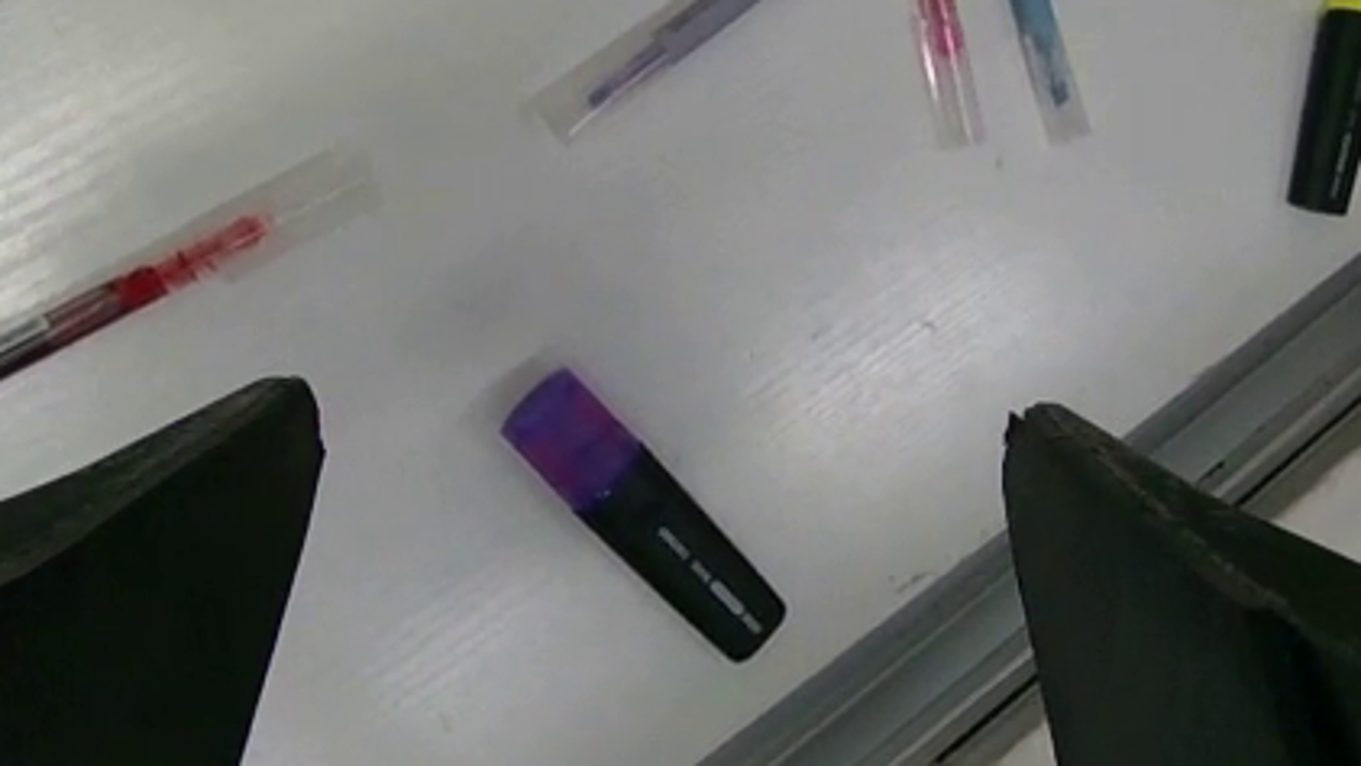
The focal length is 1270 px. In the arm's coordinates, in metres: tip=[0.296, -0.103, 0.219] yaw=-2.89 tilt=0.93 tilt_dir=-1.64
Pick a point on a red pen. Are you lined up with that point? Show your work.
Red pen: pixel (59, 315)
Spot straight below the gripper: (382, 324)
Offset right in the image ≈ -0.078 m
Offset up in the image ≈ 0.003 m
Image right, in the arm's axes = (cos(yaw), sin(yaw)) = (cos(-2.89), sin(-2.89)) = (-0.969, -0.249)
Image up, in the arm's axes = (-sin(yaw), cos(yaw)) = (0.249, -0.969)
Move = offset right × image right + offset up × image up = -0.078 × (-0.969, -0.249) + 0.003 × (0.249, -0.969) = (0.076, 0.017) m
New position = tip + move = (0.296, -0.103) + (0.076, 0.017) = (0.372, -0.086) m
Distance to move = √(0.076² + 0.017²) = 0.078 m
Lined up (within 0.02 m)? 0.078 ≥ 0.02, so no
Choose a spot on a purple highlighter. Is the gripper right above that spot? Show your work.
Purple highlighter: pixel (641, 518)
Spot straight below the gripper: (382, 324)
Offset right in the image ≈ 0.069 m
Offset up in the image ≈ -0.055 m
Image right, in the arm's axes = (cos(yaw), sin(yaw)) = (cos(-2.89), sin(-2.89)) = (-0.969, -0.249)
Image up, in the arm's axes = (-sin(yaw), cos(yaw)) = (0.249, -0.969)
Move = offset right × image right + offset up × image up = 0.069 × (-0.969, -0.249) + (-0.055) × (0.249, -0.969) = (-0.081, 0.036) m
New position = tip + move = (0.296, -0.103) + (-0.081, 0.036) = (0.215, -0.067) m
Distance to move = √((-0.081)² + 0.036²) = 0.089 m
Lined up (within 0.02 m)? 0.089 ≥ 0.02, so no
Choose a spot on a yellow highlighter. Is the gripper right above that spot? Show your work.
Yellow highlighter: pixel (1346, 72)
Spot straight below the gripper: (382, 324)
Offset right in the image ≈ 0.339 m
Offset up in the image ≈ 0.087 m
Image right, in the arm's axes = (cos(yaw), sin(yaw)) = (cos(-2.89), sin(-2.89)) = (-0.969, -0.249)
Image up, in the arm's axes = (-sin(yaw), cos(yaw)) = (0.249, -0.969)
Move = offset right × image right + offset up × image up = 0.339 × (-0.969, -0.249) + 0.087 × (0.249, -0.969) = (-0.307, -0.169) m
New position = tip + move = (0.296, -0.103) + (-0.307, -0.169) = (-0.011, -0.272) m
Distance to move = √((-0.307)² + (-0.169)²) = 0.350 m
Lined up (within 0.02 m)? 0.350 ≥ 0.02, so no
